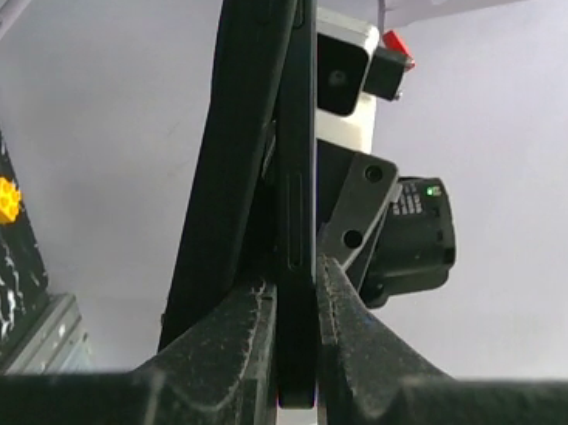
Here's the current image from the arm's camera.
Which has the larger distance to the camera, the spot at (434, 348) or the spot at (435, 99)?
the spot at (434, 348)
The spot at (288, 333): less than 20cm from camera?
yes
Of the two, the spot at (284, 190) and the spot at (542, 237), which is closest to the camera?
the spot at (284, 190)
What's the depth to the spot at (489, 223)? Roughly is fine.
76cm
